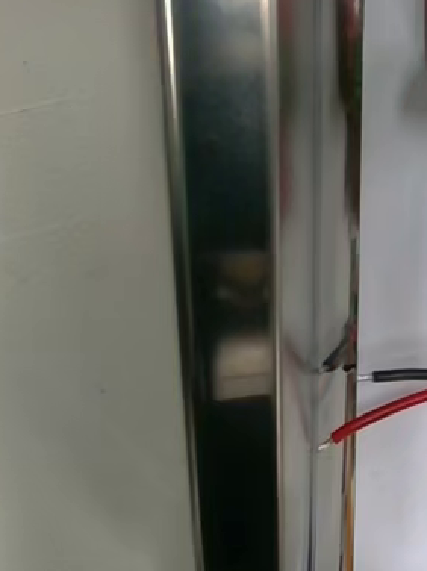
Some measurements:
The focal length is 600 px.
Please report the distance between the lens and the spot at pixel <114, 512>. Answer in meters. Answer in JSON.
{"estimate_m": 0.11}
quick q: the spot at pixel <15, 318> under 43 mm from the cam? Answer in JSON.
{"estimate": false}
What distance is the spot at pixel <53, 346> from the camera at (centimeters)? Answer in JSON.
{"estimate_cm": 10}
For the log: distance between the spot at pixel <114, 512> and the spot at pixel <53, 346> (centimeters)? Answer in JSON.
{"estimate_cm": 3}
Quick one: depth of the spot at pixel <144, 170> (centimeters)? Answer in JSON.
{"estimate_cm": 9}
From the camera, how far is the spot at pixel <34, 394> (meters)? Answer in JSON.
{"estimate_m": 0.10}
